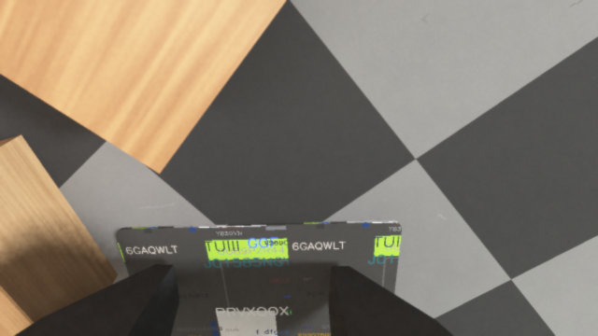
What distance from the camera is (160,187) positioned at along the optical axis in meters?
0.104

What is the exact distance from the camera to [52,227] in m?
0.099

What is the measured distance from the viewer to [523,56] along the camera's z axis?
86mm

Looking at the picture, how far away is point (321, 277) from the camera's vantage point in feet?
0.389

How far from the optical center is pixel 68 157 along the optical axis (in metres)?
0.100

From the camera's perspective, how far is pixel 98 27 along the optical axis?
0.167 ft

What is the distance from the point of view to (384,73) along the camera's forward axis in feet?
0.291

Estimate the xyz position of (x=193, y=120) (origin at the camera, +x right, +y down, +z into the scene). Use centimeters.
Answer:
(-1.6, -0.7, 5.7)

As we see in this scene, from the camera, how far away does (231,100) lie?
3.63 inches

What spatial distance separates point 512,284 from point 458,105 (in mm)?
68

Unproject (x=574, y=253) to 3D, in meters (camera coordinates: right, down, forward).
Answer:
(0.085, 0.026, 0.114)

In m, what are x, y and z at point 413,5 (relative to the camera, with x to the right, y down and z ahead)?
(0.025, -0.036, 0.082)

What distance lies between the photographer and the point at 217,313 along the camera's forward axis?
0.127 meters

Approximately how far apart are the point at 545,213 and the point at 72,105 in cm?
12.0
